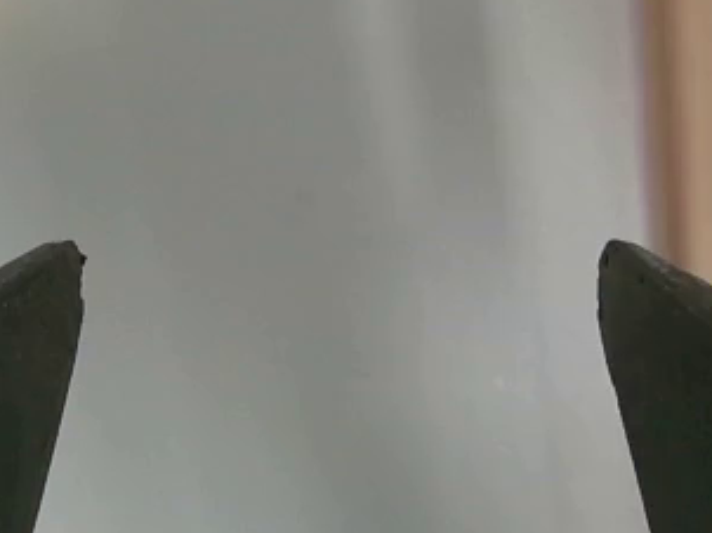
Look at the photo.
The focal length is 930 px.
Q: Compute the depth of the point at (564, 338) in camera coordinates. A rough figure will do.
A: 28 cm
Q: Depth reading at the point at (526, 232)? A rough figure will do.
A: 27 cm
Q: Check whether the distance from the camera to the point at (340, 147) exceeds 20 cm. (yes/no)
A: yes
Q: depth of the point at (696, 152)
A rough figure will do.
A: 26 cm
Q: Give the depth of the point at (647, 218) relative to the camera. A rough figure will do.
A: 27 cm
